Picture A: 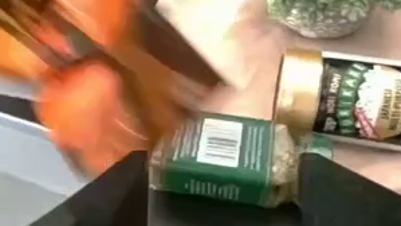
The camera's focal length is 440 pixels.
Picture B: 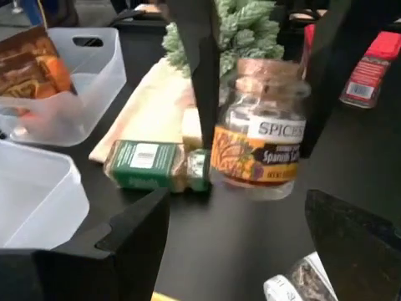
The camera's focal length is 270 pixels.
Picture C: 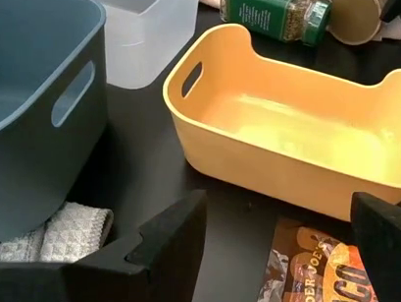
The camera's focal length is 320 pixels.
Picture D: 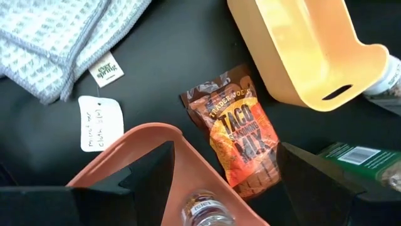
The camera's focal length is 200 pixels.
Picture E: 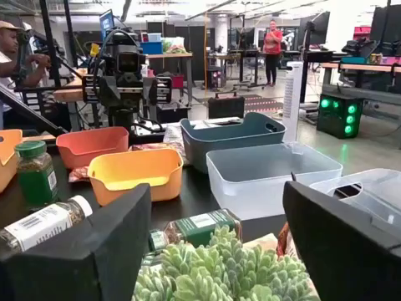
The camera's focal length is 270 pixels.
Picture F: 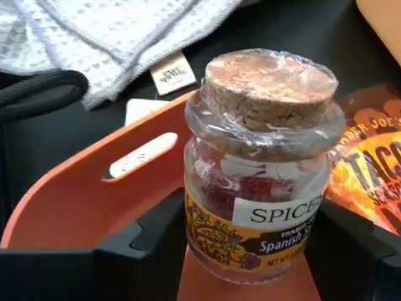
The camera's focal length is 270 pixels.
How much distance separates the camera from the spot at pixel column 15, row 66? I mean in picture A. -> Looks like 4.7 inches.
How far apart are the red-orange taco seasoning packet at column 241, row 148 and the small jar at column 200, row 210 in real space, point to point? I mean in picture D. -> It comes to 2.7 inches.
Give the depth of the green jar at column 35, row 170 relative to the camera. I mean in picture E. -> Somewhere near 16.0 inches.
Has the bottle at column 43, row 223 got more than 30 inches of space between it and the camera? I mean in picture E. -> no
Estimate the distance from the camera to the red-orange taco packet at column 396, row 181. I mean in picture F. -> Roughly 5.1 inches from the viewpoint.
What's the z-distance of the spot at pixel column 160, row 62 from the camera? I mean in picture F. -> About 7.0 inches.
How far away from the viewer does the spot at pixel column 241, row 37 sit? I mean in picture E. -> It's about 164.1 inches away.
